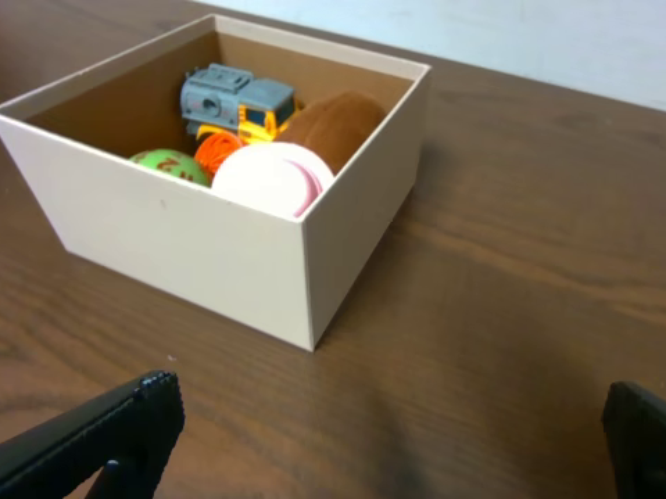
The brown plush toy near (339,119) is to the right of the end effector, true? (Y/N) N
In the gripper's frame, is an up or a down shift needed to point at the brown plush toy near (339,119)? Up
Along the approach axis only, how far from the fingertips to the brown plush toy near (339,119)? Around 218 mm
